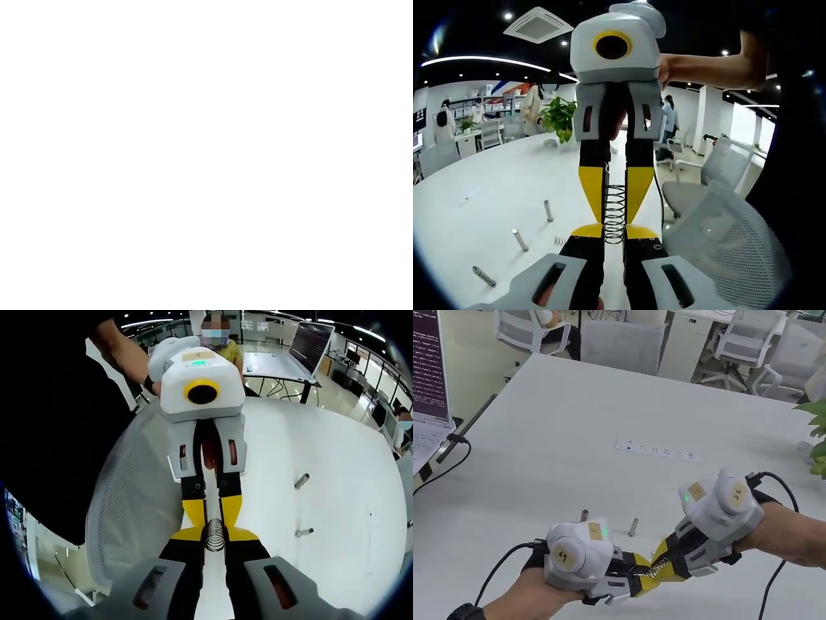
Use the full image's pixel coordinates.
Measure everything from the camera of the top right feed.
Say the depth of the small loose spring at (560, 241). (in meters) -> 0.228
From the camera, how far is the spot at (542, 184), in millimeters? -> 421
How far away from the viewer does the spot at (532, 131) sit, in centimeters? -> 135.7
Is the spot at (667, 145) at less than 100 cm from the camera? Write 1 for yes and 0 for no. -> 0
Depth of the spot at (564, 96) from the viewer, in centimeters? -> 532.1
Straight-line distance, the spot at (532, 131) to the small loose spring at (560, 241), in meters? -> 1.503
